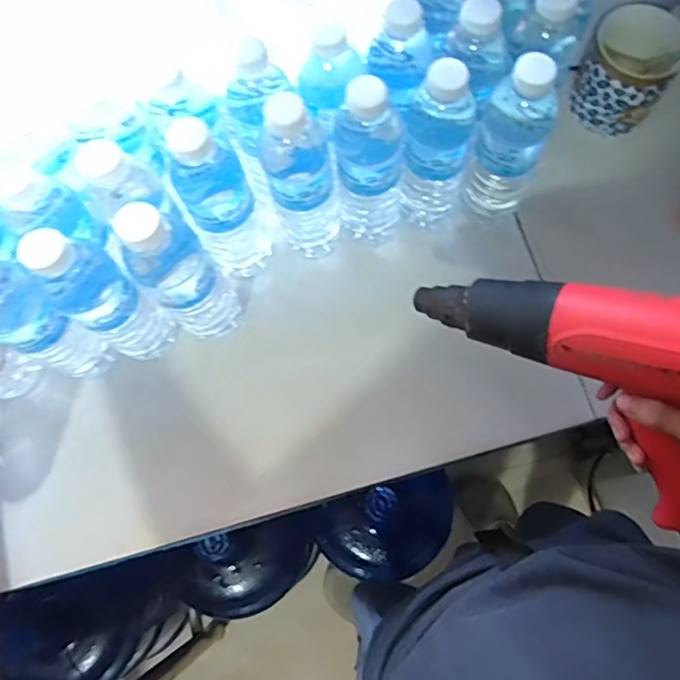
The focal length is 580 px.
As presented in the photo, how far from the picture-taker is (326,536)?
97.0 centimetres

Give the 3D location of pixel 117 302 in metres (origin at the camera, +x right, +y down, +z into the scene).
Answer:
(-0.178, -0.030, 0.476)

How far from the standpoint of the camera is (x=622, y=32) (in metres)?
0.58

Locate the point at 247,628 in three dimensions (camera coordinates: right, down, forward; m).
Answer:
(-0.200, 0.628, 1.285)

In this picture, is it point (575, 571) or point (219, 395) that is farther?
point (219, 395)

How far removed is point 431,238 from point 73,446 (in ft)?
1.38

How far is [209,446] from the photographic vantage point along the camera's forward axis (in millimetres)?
576

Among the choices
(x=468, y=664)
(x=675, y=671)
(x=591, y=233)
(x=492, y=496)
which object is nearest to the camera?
(x=675, y=671)

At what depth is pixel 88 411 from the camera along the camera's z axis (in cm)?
59.4

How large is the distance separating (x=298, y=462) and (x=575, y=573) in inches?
10.59

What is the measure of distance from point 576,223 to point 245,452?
1.463 ft

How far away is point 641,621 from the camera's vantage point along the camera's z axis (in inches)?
14.24

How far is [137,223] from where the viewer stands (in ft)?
1.36

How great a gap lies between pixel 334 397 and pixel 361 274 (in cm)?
13.1

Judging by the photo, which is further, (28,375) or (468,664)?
(28,375)

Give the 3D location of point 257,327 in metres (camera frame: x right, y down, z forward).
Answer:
(-0.082, -0.012, 0.594)

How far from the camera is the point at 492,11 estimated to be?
45.0cm

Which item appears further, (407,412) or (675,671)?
(407,412)

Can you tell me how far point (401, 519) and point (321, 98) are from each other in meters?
0.74

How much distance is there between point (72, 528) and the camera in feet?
1.85

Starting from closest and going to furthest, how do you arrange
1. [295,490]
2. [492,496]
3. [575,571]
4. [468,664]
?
1. [468,664]
2. [575,571]
3. [295,490]
4. [492,496]

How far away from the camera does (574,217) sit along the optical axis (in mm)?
659

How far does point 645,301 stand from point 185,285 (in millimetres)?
346
